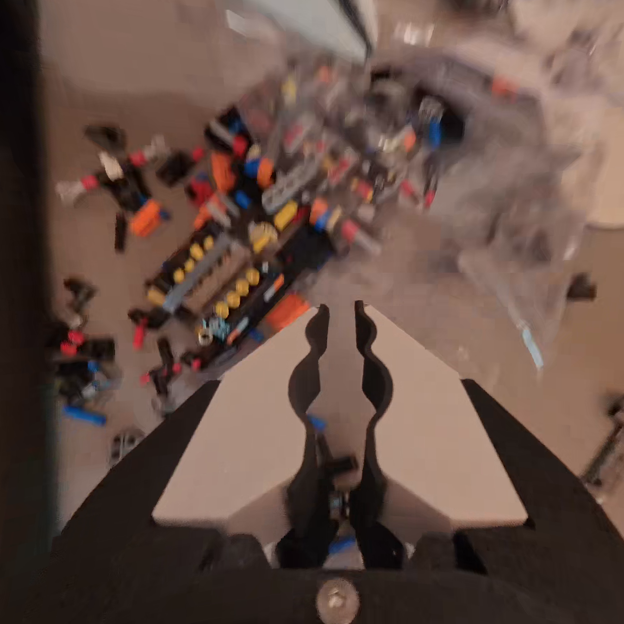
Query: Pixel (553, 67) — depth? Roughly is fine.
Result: 0.26 meters
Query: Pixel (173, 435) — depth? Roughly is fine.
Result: 0.08 meters
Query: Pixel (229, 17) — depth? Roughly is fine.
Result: 0.29 meters
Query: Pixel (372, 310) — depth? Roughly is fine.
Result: 0.12 meters
